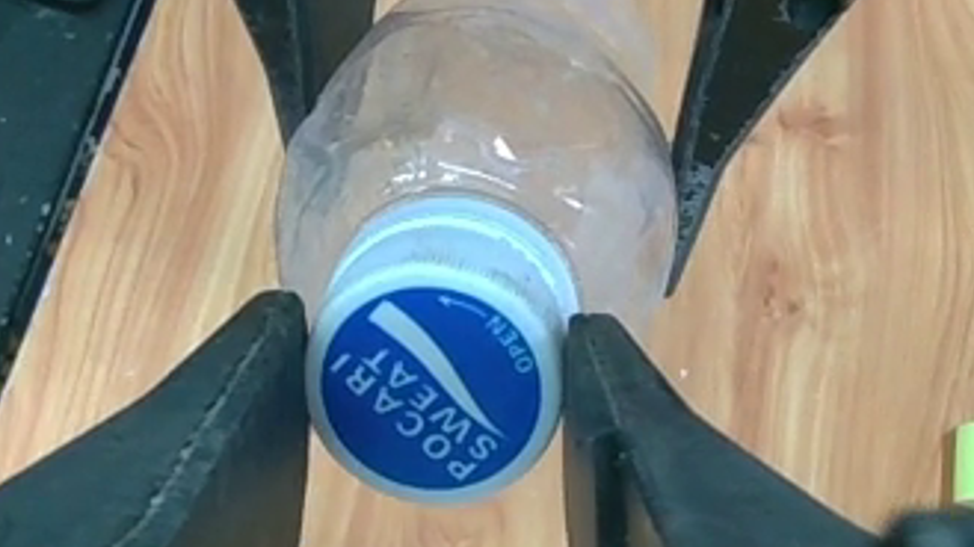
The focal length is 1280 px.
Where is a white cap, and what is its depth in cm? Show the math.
Location: (451, 291)
Edges: (414, 497), (464, 197)
Apparent span = sqrt((464 - 414)**2 + (497 - 197)**2) = 304 px
Physical span ~ 3.5 cm
Depth = focal length * physical span / apparent span = 1280 * 3.5 / 304 = 14.7 cm
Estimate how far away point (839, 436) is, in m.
0.492
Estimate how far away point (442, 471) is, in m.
0.140
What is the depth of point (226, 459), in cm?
10.4
